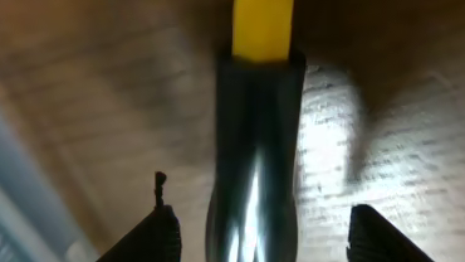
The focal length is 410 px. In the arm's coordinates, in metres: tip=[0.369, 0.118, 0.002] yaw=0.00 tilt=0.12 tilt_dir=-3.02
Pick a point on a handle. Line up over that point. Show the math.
Handle: at (260, 261)
Where the gripper would land: (261, 239)
Gap right in the picture ≈ 0.001 m
Gap up in the picture ≈ 0.002 m
Picture right, in the arm's axes = (cos(yaw), sin(yaw)) = (cos(0.00), sin(0.00)) = (1.000, 0.000)
Picture up, in the arm's axes = (-sin(yaw), cos(yaw)) = (0.000, 1.000)
Move = gap right · picture right + gap up · picture up = 0.001 · (1.000, 0.000) + 0.002 · (0.000, 1.000) = (0.001, 0.002) m
Goal = tip + move = (0.369, 0.118) + (0.001, 0.002) = (0.370, 0.120) m
Length of the move = √(0.001² + 0.002²) = 0.002 m
Lined up already (within 0.02 m)? 0.002 < 0.02, so yes
